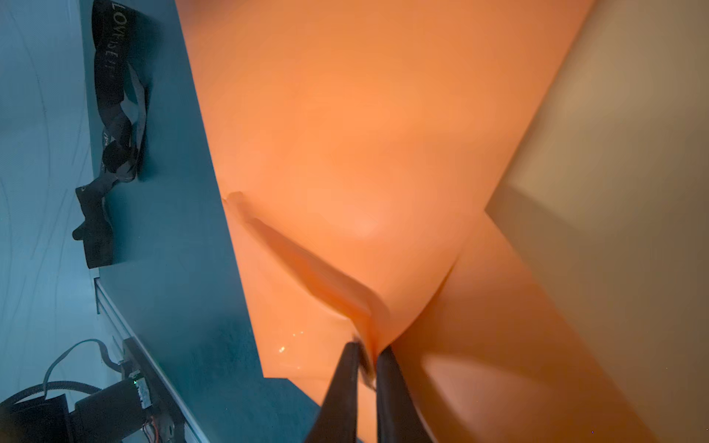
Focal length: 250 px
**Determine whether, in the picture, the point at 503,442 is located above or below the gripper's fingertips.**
The point at 503,442 appears below the gripper's fingertips in the picture.

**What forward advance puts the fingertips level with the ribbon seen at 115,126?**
Close to 25.5 cm.

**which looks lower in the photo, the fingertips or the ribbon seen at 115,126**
The fingertips are lower in the photo.

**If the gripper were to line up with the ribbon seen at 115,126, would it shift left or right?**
Left!

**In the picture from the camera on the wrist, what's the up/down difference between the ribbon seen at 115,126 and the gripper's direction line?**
Offset is 4.2 cm up.

